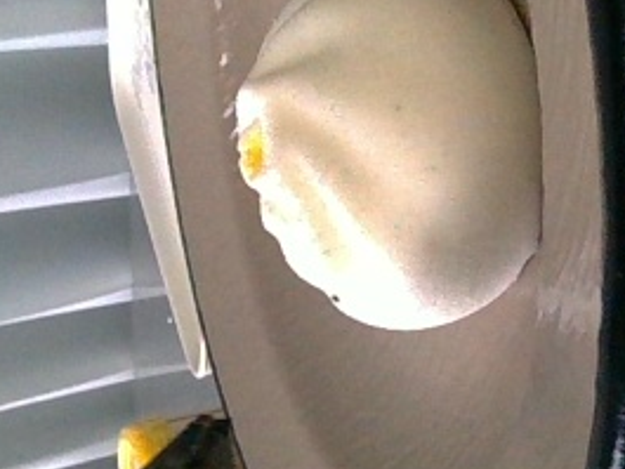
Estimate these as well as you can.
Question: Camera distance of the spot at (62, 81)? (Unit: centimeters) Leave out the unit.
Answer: 74.5

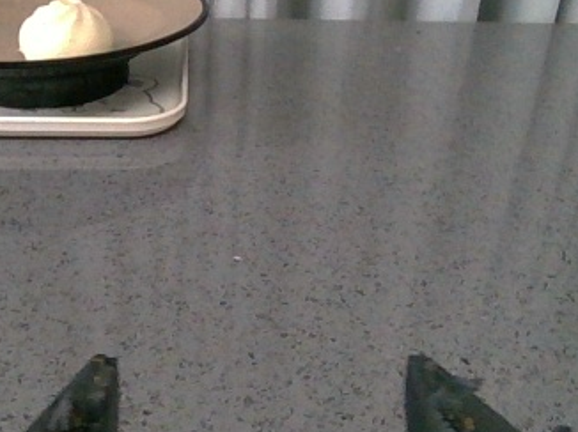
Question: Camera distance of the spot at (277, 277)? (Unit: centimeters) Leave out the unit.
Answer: 29.8

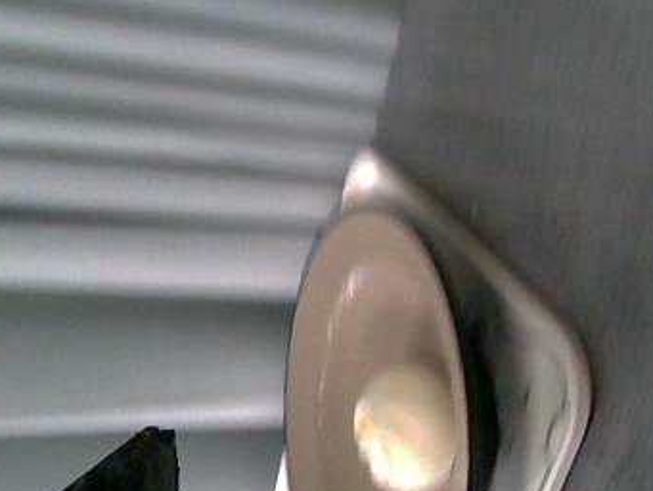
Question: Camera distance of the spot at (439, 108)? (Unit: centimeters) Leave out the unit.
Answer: 42.6

